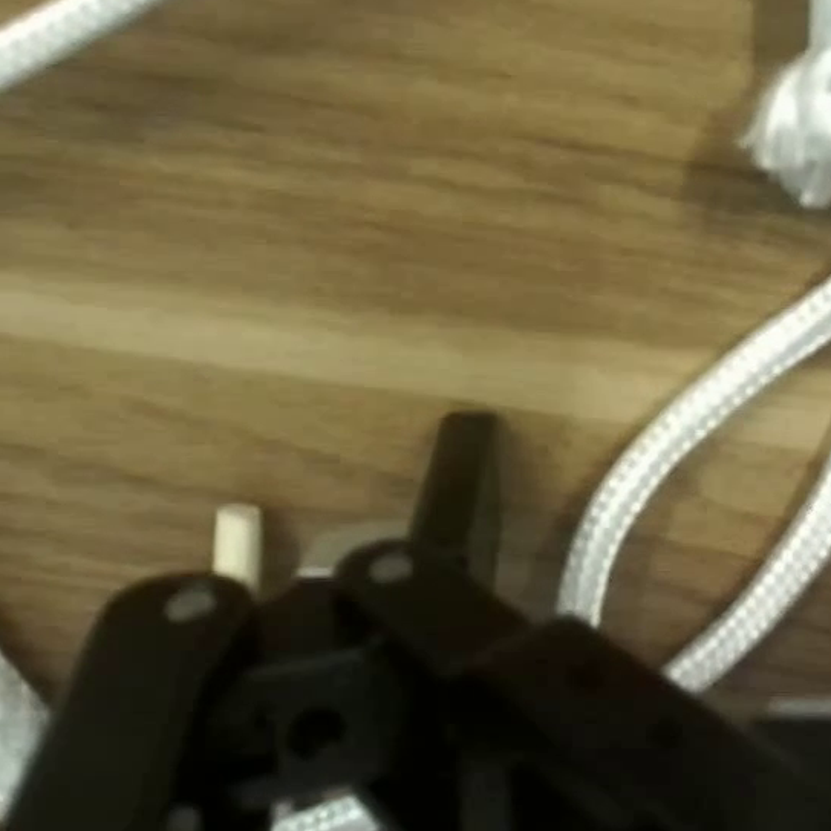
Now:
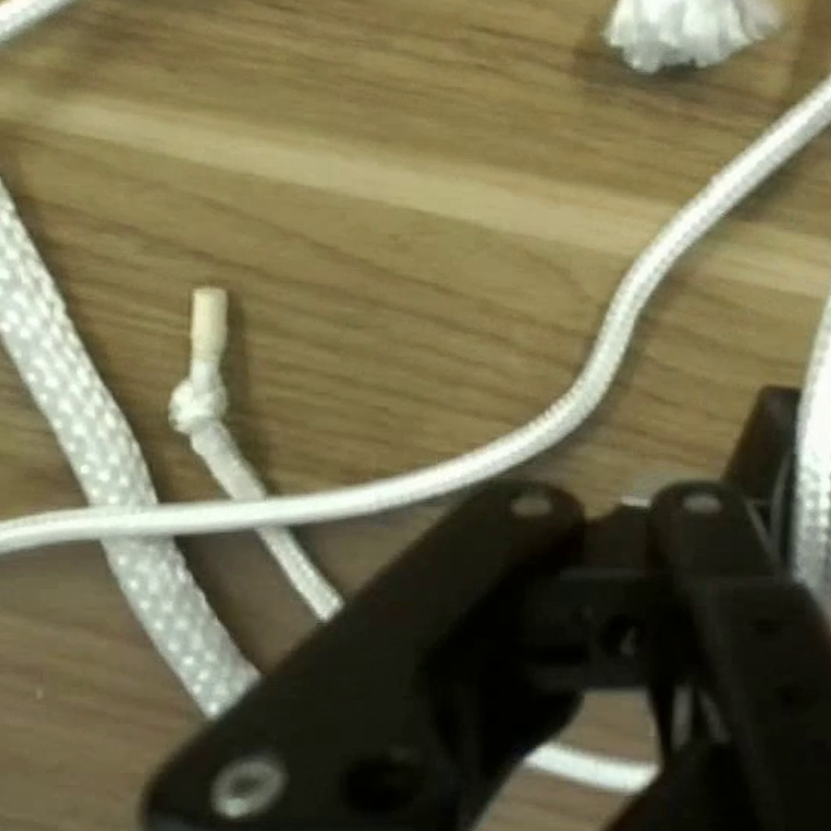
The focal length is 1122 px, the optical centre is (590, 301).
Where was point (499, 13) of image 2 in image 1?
[572, 117]
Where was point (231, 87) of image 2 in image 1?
[170, 246]
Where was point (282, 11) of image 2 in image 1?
[239, 131]
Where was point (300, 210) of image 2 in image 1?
[286, 411]
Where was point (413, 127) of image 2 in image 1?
[449, 287]
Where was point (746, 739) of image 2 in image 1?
on the gripper
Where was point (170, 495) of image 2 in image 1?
hidden
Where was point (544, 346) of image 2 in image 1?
[648, 571]
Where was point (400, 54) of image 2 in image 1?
[424, 184]
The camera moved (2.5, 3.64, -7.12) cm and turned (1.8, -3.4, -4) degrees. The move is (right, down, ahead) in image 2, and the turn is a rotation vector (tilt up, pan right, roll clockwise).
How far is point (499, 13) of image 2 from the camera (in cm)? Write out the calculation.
In image 1: (572, 117)
Lens distortion: small
Without the rotation = (572, 117) rotated by (-1.8, 3.4, 4) degrees = (650, 154)
Disparity in x = 650 - 499 = 151 px
Pixels from centre = 650 - 590 = 60 px
Depth = (focal length · move right - pixels from centre · move ahead) / disparity = (1122 · 2.5 - 60 · (-7.12)) / 151 = (2805 - (-427.2)) / 151 = 3232.2 / 151 = 21.4 cm
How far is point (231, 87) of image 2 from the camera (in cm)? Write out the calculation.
In image 1: (170, 246)
Lens distortion: small
Without the rotation = (170, 246) rotated by (-1.8, 3.4, 4) degrees = (248, 256)
Disparity in y = 256 - 87 = 169 px
Pixels from centre = 256 - 301 = -45 px
Depth = (focal length · move down - pixels from centre · move ahead) / disparity = (1122 · 3.64 - (-45) · (-7.12)) / 169 = (4084.08 - 320.4) / 169 = 3763.68 / 169 = 22.3 cm
